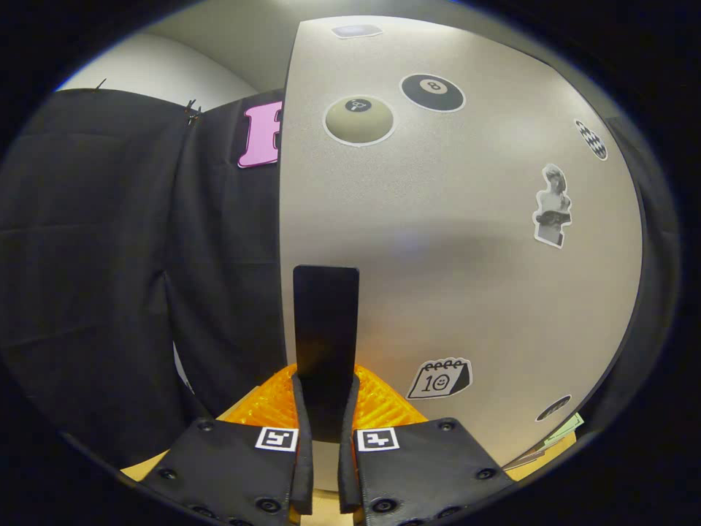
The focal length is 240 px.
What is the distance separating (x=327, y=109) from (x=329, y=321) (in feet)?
0.512

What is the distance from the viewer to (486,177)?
0.386 ft

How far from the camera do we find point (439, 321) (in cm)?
12.8

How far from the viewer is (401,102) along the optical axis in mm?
121

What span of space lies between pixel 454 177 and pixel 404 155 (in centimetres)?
3.3

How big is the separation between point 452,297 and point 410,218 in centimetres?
5.7

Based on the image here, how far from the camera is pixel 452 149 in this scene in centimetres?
12.0

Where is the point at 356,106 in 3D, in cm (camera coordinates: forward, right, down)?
(12.8, 0.8, -12.3)

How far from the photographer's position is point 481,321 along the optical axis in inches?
4.88

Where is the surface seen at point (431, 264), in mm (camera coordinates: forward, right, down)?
(127, 47, 1)

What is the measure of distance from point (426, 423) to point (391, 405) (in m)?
0.023

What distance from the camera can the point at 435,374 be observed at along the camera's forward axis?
0.423 ft

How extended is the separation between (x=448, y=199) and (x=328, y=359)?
11.8 cm

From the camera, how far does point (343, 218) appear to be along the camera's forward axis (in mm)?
133

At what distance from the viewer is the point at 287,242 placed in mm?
137

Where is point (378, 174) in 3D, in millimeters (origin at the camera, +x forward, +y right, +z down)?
(128, 18, -59)

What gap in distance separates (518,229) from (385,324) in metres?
0.106

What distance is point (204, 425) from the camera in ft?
0.172
